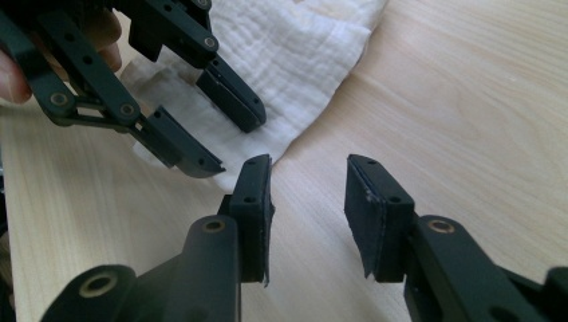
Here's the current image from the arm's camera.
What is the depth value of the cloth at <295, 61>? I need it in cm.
~16.0 cm
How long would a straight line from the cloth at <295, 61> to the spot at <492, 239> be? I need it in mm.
~125 mm
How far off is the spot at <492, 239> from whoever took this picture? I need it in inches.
~4.7 in
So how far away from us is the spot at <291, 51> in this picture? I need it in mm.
~161 mm
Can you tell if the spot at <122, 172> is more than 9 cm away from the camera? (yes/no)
yes
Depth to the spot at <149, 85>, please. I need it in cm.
~16.9 cm
